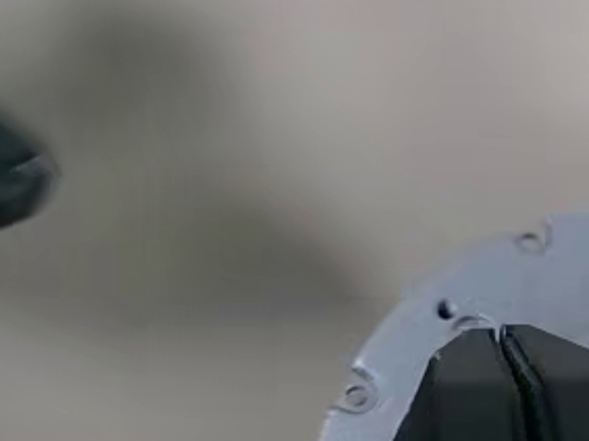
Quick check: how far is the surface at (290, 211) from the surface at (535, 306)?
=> 0.067 m.
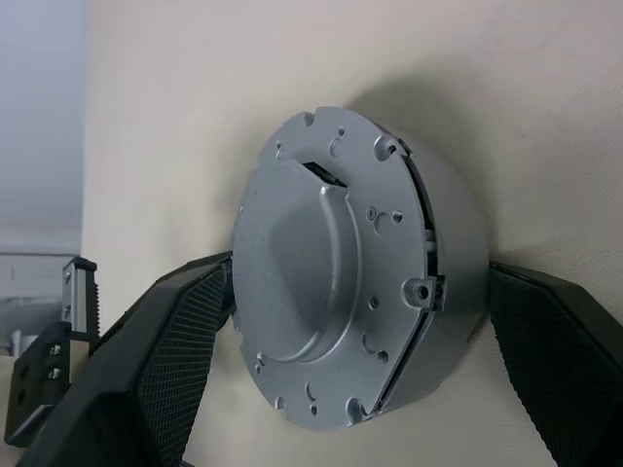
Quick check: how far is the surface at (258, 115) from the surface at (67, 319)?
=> 0.128 m.
